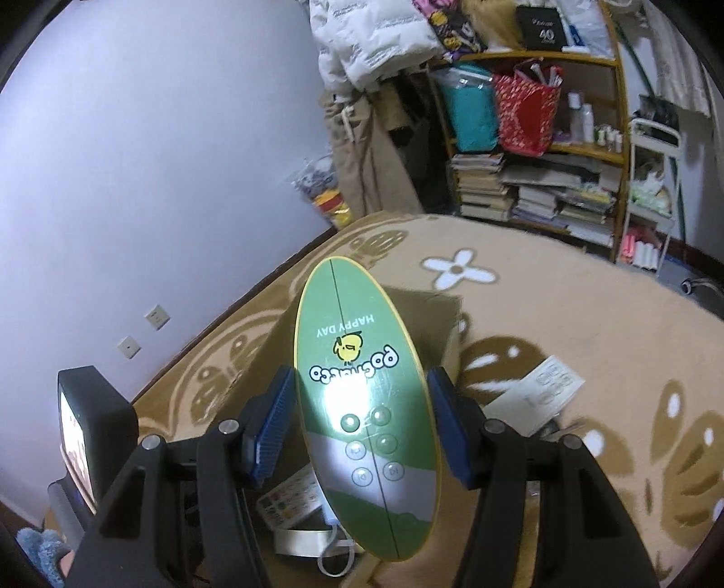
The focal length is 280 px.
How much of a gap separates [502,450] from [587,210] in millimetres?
1078

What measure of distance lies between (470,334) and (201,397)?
39.3 cm

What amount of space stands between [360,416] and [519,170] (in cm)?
107.5

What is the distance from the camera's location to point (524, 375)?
0.237 meters

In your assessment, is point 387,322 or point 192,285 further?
point 192,285

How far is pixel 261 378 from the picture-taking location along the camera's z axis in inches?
8.65

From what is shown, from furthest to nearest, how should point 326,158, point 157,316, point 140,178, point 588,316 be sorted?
point 326,158
point 157,316
point 140,178
point 588,316

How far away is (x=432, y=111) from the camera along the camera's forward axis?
0.940 meters

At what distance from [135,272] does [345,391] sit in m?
1.201

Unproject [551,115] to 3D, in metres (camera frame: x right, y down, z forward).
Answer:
(0.562, -0.545, 0.534)

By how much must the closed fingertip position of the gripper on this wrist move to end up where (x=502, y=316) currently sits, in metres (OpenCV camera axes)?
(0.164, -0.019, 0.165)

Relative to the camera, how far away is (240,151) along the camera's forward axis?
977 millimetres

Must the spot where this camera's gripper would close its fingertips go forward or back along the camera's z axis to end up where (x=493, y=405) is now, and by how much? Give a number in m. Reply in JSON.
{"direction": "forward", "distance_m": 0.086}

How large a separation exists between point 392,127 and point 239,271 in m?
0.899

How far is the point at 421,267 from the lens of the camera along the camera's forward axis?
15.79 inches

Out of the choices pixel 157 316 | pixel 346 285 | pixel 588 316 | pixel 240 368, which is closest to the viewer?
pixel 346 285

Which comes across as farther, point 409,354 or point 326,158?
point 326,158

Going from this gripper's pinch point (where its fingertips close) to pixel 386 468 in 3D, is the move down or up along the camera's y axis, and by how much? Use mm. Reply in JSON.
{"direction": "down", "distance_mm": 29}

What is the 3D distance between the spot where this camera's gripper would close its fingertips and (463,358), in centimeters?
18.3

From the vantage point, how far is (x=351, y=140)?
0.955m

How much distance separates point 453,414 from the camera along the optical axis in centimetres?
8.4

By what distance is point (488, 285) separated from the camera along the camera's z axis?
1.097 ft

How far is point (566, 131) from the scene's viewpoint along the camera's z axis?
62.1 cm

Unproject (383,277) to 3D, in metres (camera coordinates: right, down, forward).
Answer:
(0.035, -0.035, 0.414)

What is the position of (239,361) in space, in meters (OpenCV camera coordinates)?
(-0.186, 0.094, 0.397)

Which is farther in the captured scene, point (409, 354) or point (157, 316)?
point (157, 316)

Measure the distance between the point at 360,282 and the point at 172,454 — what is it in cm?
10.2
